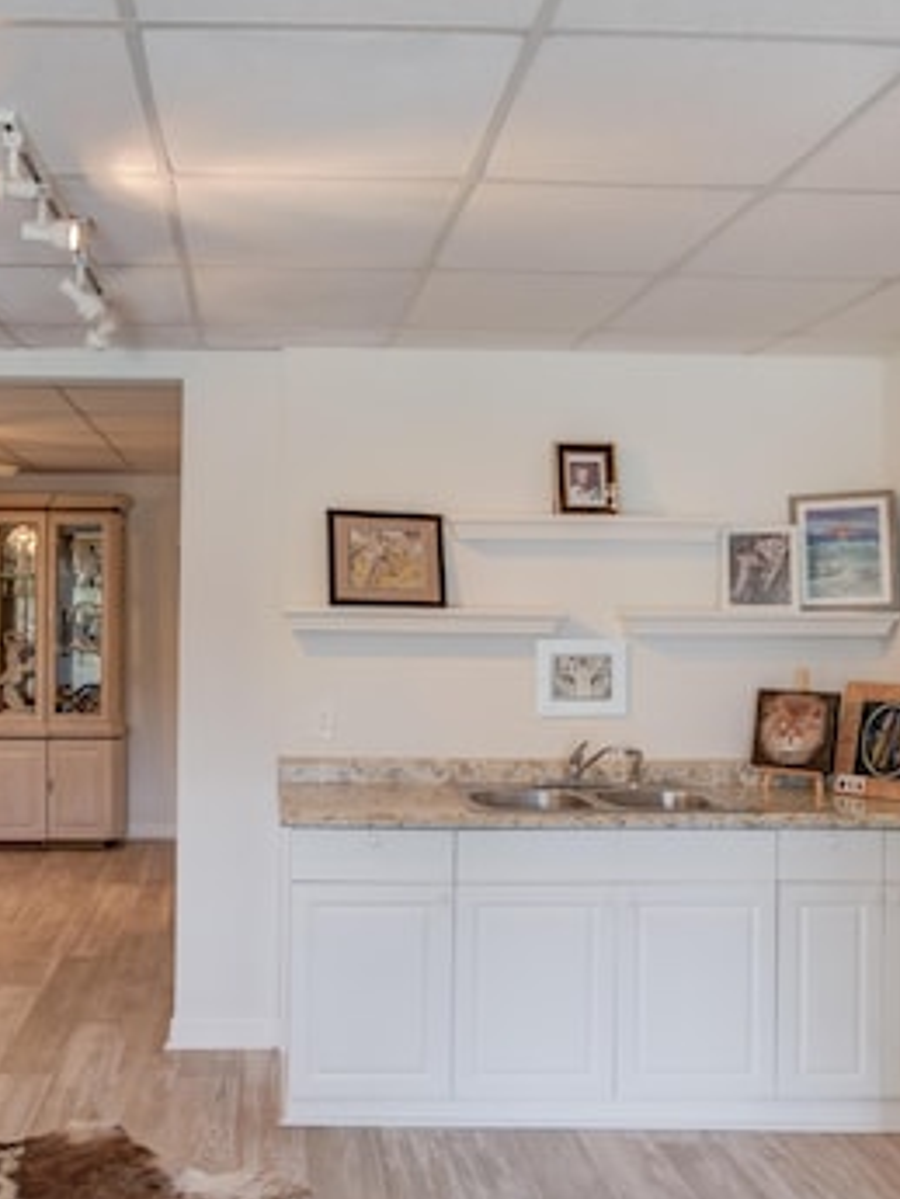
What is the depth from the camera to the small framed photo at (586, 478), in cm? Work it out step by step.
Opposite edges: (586, 442), (586, 515)
Real size across the line of sight: about 24.6 cm
Size in the image = 515 - 442 = 73 px
Focal length: about 1170 px
Depth = focal length * real size / size in the image = 1170 * 24.6 / 73 = 394.3 cm
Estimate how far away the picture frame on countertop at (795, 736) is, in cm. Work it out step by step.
Opposite edges: (753, 725), (837, 733)
Real size across the line of sight: about 28.0 cm
Size in the image = sqrt((837 - 753)^2 + (733 - 725)^2) = 84 px
Depth = focal length * real size / size in the image = 1170 * 28.0 / 84 = 390.0 cm
